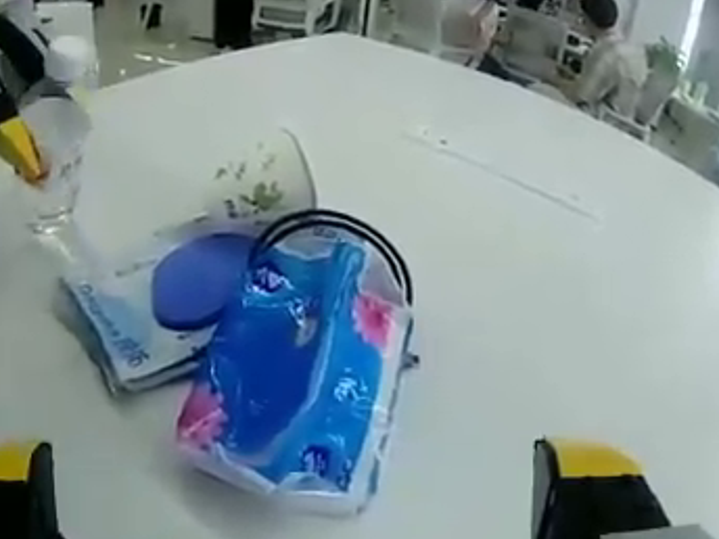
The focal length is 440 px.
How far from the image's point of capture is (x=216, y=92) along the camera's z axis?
61.9cm

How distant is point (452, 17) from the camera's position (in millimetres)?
2347

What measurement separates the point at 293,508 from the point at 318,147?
416 mm

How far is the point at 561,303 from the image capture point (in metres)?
0.372

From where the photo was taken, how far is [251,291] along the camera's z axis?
244 mm

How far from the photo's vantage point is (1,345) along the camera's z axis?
224 millimetres

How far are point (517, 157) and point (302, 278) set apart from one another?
0.480 m

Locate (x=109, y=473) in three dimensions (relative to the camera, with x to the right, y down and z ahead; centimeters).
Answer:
(-12.8, 11.1, 18.9)

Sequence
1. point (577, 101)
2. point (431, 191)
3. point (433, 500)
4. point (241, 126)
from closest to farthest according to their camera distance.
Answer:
1. point (433, 500)
2. point (431, 191)
3. point (241, 126)
4. point (577, 101)

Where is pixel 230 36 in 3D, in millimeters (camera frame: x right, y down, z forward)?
(-1017, -1961, 3213)

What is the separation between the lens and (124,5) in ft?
12.619

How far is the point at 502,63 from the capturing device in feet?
7.960

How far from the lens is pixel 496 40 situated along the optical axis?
239.2 centimetres

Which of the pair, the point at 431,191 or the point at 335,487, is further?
the point at 431,191

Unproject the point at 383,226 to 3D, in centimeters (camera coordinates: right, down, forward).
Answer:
(2.3, -4.0, 41.0)

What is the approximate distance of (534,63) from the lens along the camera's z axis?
2552 mm

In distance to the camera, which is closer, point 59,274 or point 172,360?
point 172,360

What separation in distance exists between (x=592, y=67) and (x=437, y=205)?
2.026 meters

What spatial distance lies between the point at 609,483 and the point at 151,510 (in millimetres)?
202

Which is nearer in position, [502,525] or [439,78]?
[502,525]

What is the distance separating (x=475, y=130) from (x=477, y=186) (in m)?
0.202

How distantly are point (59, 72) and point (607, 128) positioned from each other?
1.079 m

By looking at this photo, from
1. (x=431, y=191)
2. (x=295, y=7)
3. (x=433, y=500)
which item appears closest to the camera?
(x=433, y=500)
